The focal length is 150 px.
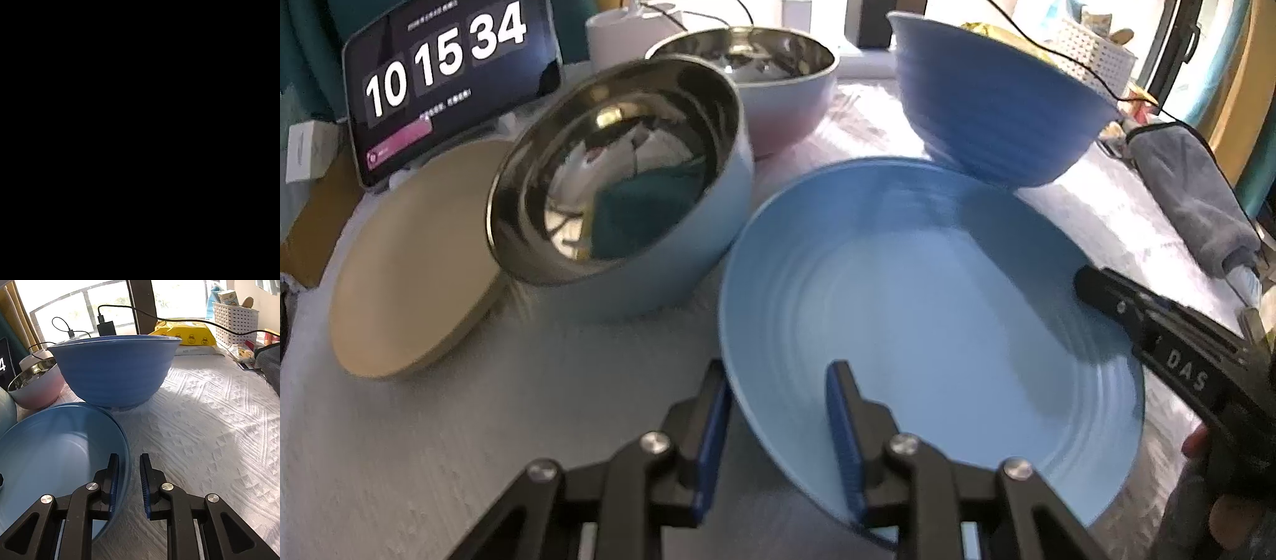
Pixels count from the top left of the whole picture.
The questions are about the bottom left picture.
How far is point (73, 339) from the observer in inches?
10.48

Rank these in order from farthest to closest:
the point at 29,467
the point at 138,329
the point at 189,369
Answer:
the point at 138,329
the point at 189,369
the point at 29,467

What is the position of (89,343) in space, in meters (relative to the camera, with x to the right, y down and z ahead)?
(-0.040, -0.063, 0.106)

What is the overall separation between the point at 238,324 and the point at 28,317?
1.804 feet

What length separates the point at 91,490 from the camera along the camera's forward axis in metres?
0.073

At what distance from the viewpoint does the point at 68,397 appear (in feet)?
0.802

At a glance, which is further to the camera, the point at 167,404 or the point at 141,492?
the point at 167,404

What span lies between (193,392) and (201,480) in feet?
0.410

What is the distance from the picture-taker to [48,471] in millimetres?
139

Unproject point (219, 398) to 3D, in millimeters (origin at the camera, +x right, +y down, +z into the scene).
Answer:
(109, -29, 185)

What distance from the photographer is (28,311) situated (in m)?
1.117

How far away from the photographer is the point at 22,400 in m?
0.185

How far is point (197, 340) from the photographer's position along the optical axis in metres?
0.257

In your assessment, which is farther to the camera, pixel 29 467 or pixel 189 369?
pixel 189 369

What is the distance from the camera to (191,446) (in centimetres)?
14.7

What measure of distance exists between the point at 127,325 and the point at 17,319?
1.575 metres

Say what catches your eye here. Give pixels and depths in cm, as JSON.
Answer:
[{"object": "white basket", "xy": [236, 321], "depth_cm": 22.4}, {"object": "yellow pack", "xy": [185, 334], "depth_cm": 25.4}]

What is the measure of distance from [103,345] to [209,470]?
0.144m
